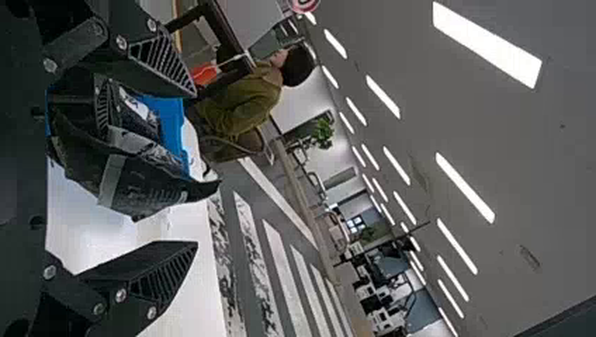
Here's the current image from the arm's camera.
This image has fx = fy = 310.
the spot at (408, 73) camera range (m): 4.36
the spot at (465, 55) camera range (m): 2.98
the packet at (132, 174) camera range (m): 0.31
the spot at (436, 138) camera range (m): 4.54
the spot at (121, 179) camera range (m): 0.30
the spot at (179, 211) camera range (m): 0.59
